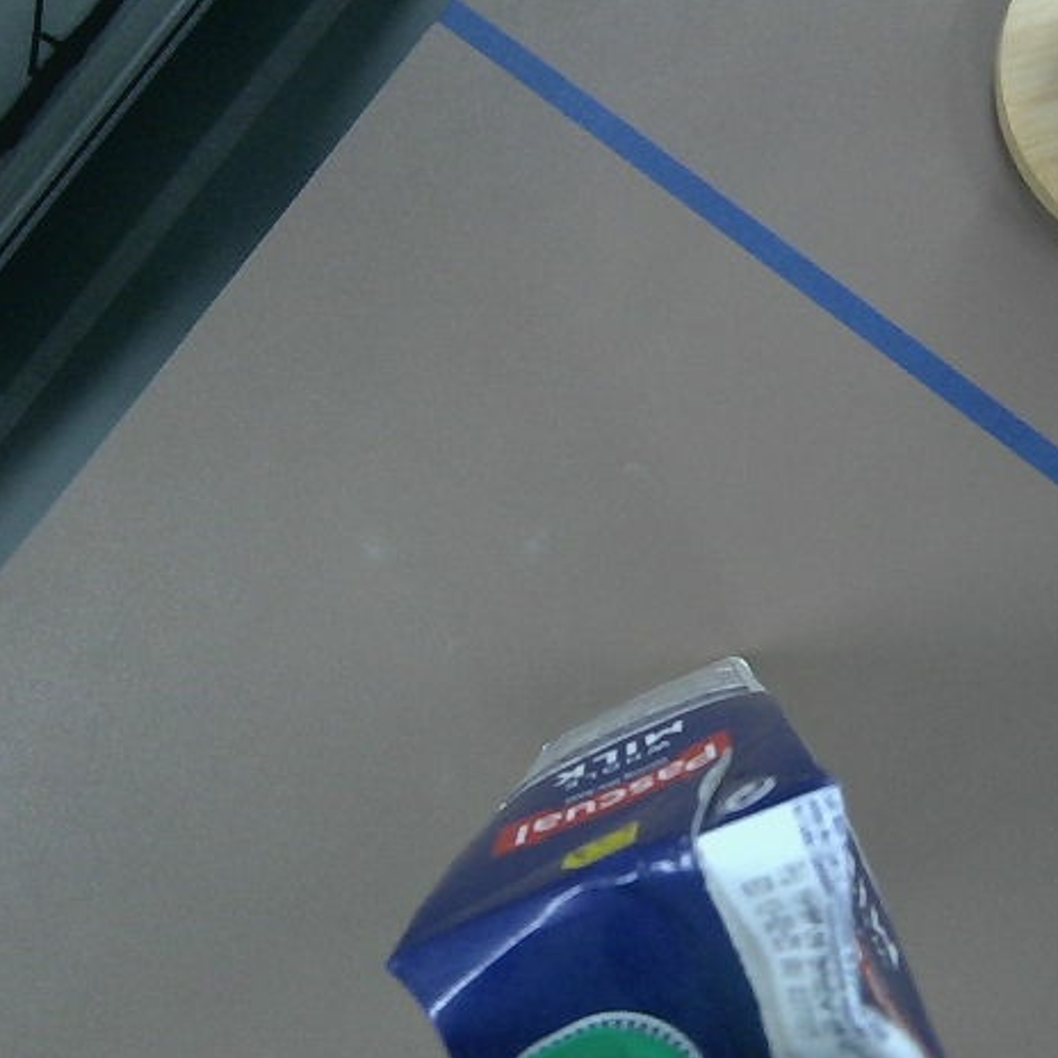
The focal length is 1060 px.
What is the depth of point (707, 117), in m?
0.347
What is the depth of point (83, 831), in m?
0.338
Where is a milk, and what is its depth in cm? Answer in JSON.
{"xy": [664, 915], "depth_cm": 14.9}
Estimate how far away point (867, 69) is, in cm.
34.7
